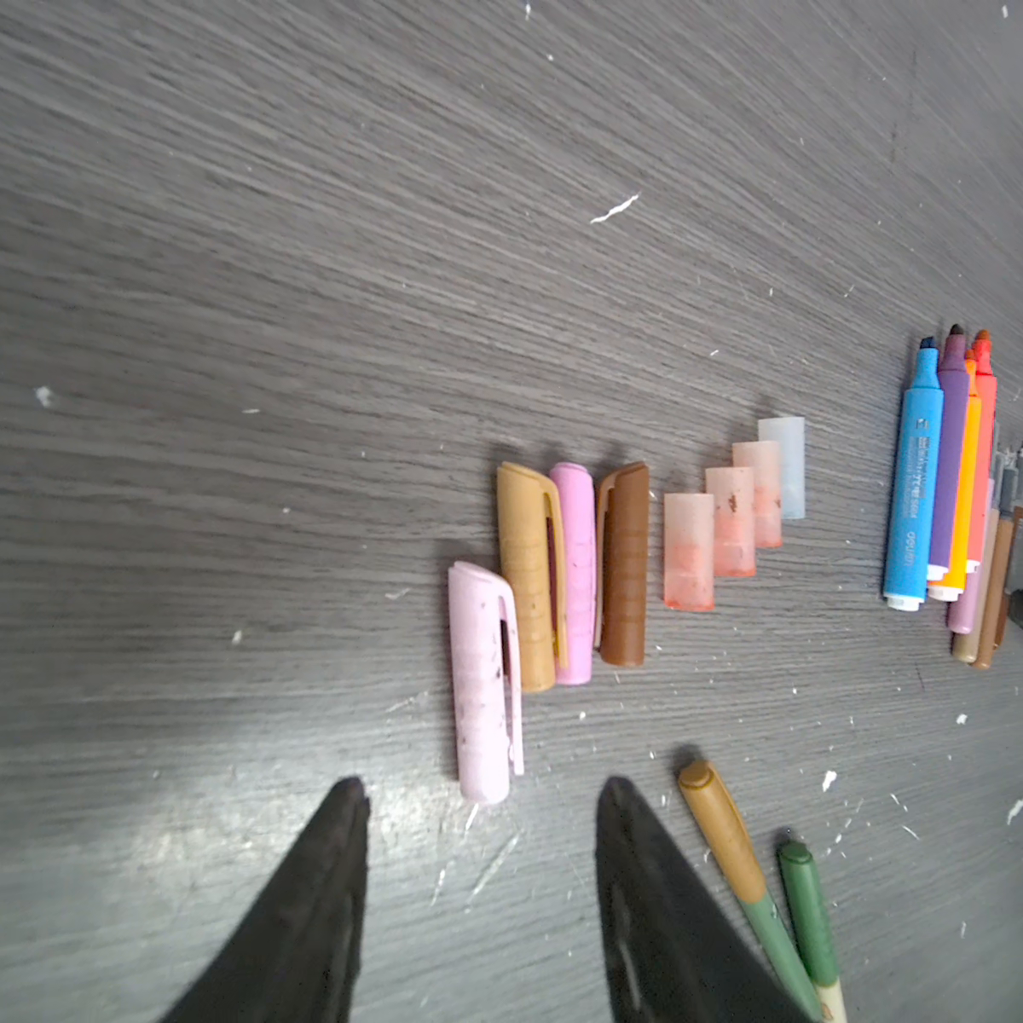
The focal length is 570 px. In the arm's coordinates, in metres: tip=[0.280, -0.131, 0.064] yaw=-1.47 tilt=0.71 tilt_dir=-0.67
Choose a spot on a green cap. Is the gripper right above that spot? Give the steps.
Green cap: pixel (806, 904)
Spot straight below the gripper: (357, 714)
Error right in the picture ≈ 0.183 m
Error up in the picture ≈ -0.103 m
Picture right, in the arm's axes = (cos(yaw), sin(yaw)) = (cos(-1.47), sin(-1.47)) = (0.101, -0.995)
Picture up, in the arm's axes = (-sin(yaw), cos(yaw)) = (0.995, 0.101)
Move = error right × picture right + error up × picture up = 0.183 × (0.101, -0.995) + (-0.103) × (0.995, 0.101) = (-0.084, -0.192) m
New position = tip + move = (0.280, -0.131) + (-0.084, -0.192) = (0.196, -0.323) m
Distance to move = √((-0.084)² + (-0.192)²) = 0.210 m
Lined up (within 0.02 m)? 0.210 ≥ 0.02, so no
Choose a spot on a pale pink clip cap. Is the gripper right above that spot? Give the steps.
Pale pink clip cap: pixel (482, 594)
Spot straight below the gripper: (357, 714)
Error right in the picture ≈ 0.028 m
Error up in the picture ≈ 0.026 m
Picture right, in the arm's axes = (cos(yaw), sin(yaw)) = (cos(-1.47), sin(-1.47)) = (0.101, -0.995)
Picture up, in the arm's axes = (-sin(yaw), cos(yaw)) = (0.995, 0.101)
Move = error right × picture right + error up × picture up = 0.028 × (0.101, -0.995) + 0.026 × (0.995, 0.101) = (0.029, -0.025) m
New position = tip + move = (0.280, -0.131) + (0.029, -0.025) = (0.309, -0.156) m
Distance to move = √(0.029² + (-0.025)²) = 0.038 m
Lined up (within 0.02 m)? 0.038 ≥ 0.02, so no
